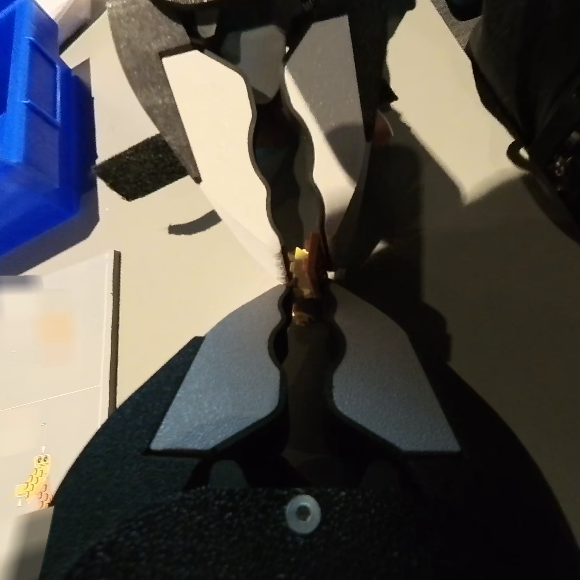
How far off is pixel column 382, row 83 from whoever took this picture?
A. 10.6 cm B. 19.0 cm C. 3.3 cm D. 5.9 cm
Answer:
B
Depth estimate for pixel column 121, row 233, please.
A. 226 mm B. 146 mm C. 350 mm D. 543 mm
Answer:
A
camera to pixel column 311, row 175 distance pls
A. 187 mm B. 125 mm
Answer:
B
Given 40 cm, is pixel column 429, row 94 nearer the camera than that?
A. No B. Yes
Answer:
B
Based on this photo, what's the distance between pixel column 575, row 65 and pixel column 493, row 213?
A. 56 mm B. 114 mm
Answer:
A
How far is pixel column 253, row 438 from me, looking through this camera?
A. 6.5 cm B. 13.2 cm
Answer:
A
